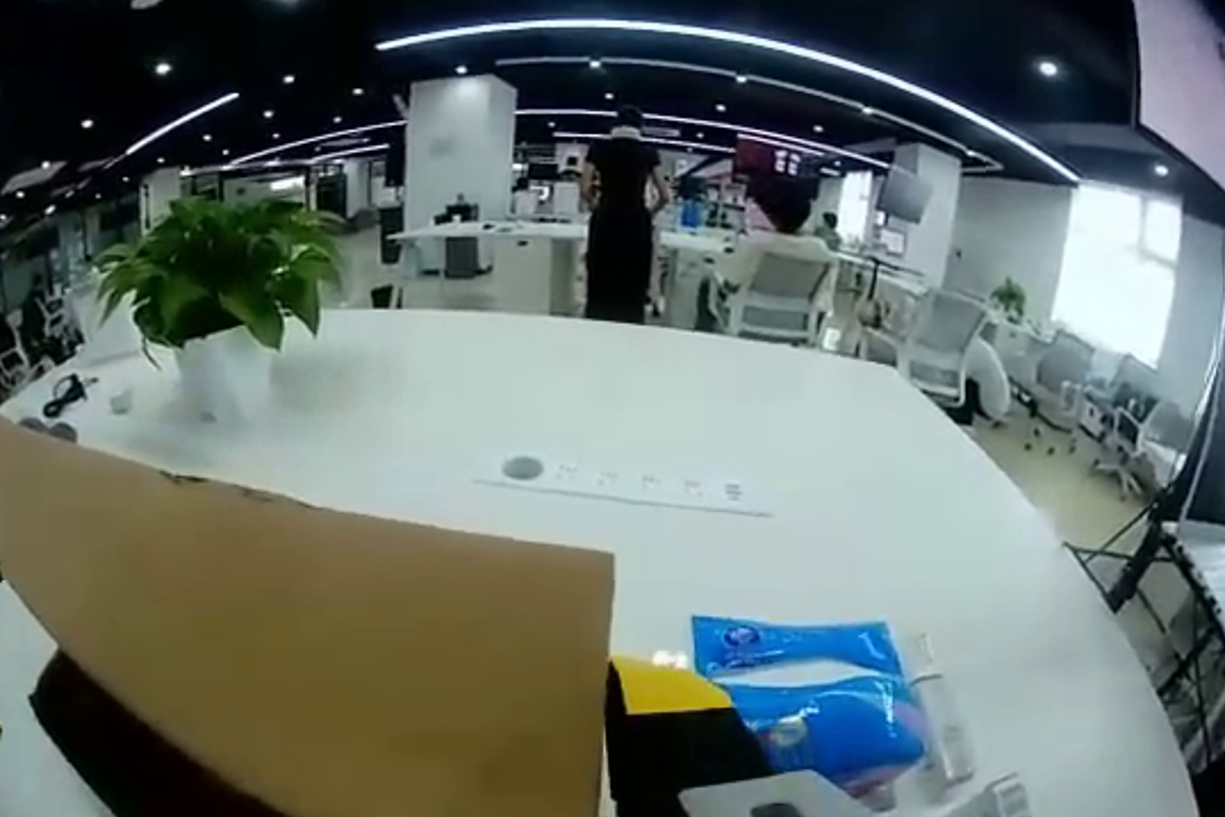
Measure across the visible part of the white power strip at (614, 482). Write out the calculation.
True size ≈ 26.6 cm
Edge pixels: (492, 468), (758, 500)
Apparent size = √((758 - 492)² + (500 - 468)²) = 268 px
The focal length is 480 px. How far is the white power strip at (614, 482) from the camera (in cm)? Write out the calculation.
Distance = focal length × true size / apparent size = 480 × 26.6 / 268 = 47.6 cm
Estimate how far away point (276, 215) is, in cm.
46.4
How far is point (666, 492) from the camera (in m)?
0.46
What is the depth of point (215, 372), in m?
0.48
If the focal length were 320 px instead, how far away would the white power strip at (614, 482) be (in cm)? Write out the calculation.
Distance = focal length × true size / apparent size = 320 × 26.6 / 268 = 31.8 cm
